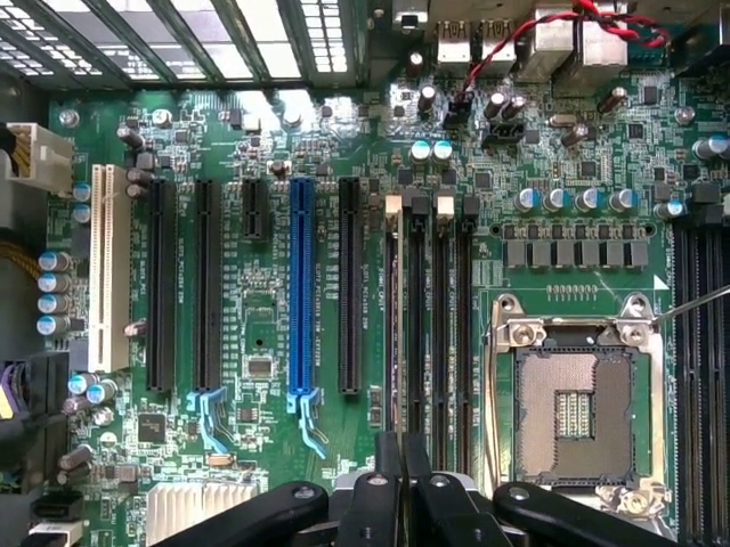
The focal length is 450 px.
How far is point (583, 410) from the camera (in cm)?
19.1
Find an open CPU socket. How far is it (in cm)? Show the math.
Location: (570, 400)
Endpoints: (486, 406), (663, 406)
Apparent span = 663 - 486 = 177 px
Real span ≈ 7.6 cm
Distance from the camera = focal length × real span / apparent span = 450 × 7.6 / 177 = 19.3 cm
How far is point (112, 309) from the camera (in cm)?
18.4
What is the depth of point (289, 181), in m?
0.198
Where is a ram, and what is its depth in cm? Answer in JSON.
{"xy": [394, 320], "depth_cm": 19.4}
